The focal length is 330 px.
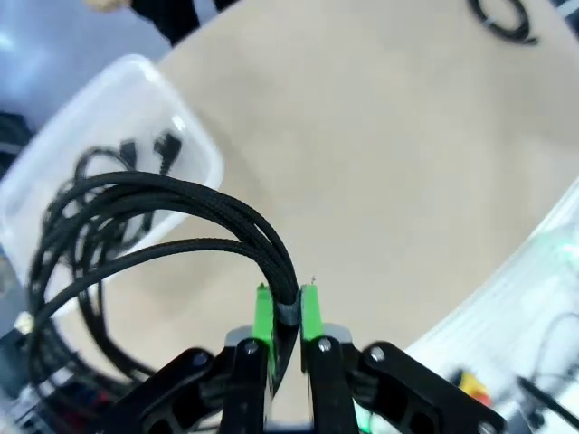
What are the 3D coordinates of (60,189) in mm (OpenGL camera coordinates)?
(-367, 54, -436)

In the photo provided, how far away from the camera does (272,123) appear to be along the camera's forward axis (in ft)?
1.465

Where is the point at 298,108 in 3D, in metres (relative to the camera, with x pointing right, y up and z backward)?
(0.016, 0.163, -0.445)

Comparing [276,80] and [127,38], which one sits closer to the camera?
[276,80]

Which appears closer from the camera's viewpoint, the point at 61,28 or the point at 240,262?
the point at 240,262

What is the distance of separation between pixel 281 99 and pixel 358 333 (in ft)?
1.183

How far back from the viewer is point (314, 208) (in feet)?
1.489

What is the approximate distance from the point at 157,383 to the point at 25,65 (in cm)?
214.3

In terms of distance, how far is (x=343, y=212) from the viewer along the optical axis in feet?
1.490

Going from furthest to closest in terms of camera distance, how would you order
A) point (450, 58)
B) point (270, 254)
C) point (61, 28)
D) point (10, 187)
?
point (61, 28) > point (450, 58) > point (10, 187) > point (270, 254)

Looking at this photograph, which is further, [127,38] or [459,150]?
[127,38]

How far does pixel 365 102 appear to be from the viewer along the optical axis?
0.444m

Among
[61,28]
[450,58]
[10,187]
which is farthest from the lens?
[61,28]

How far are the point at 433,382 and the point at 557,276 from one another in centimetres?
81.5

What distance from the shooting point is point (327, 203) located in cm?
45.3

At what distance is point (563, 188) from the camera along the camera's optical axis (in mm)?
450

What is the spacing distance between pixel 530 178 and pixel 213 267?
54.1 cm

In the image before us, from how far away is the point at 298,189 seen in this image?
452 mm

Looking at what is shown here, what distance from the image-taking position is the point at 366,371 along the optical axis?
0.103m

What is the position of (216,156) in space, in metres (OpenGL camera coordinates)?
(-0.076, 0.070, -0.337)

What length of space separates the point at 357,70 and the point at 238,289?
1.199ft

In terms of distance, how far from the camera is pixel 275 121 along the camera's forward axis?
446mm

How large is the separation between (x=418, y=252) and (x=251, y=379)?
1.368 feet
